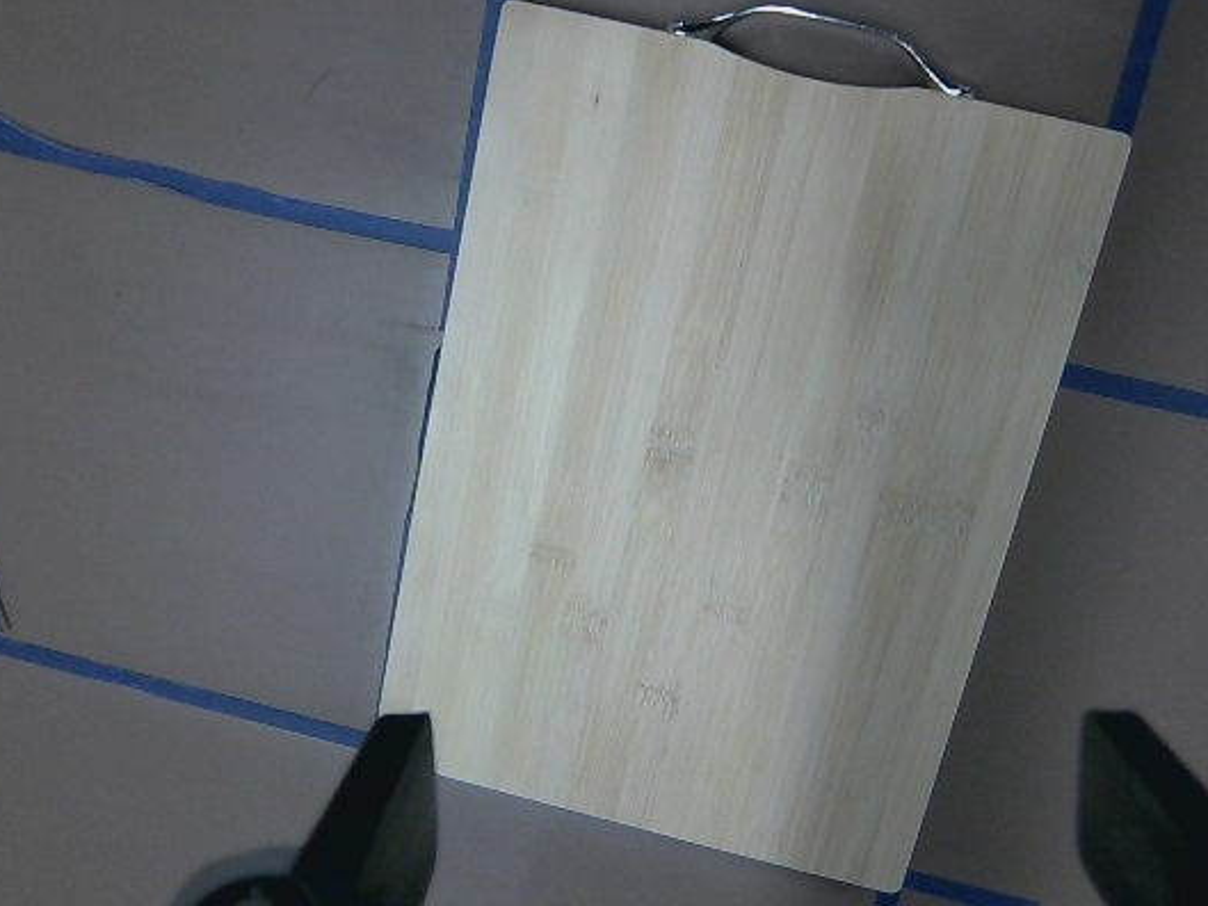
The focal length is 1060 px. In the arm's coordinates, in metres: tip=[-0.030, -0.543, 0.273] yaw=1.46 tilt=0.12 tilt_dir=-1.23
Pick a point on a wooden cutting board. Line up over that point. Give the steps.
Wooden cutting board: at (768, 306)
Spot straight below the gripper: (772, 395)
Error right in the picture ~ -0.002 m
Error up in the picture ~ 0.036 m
Picture right, in the arm's axes = (cos(yaw), sin(yaw)) = (cos(1.46), sin(1.46)) = (0.111, 0.994)
Picture up, in the arm's axes = (-sin(yaw), cos(yaw)) = (-0.994, 0.111)
Move = error right * picture right + error up * picture up = -0.002 * (0.111, 0.994) + 0.036 * (-0.994, 0.111) = (-0.036, 0.002) m
Target = tip + move = (-0.030, -0.543) + (-0.036, 0.002) = (-0.066, -0.541) m
Length of the move = sqrt((-0.036)**2 + 0.002**2) = 0.036 m
Lined up before moving (within 0.02 m)? 0.036 >= 0.02, so no
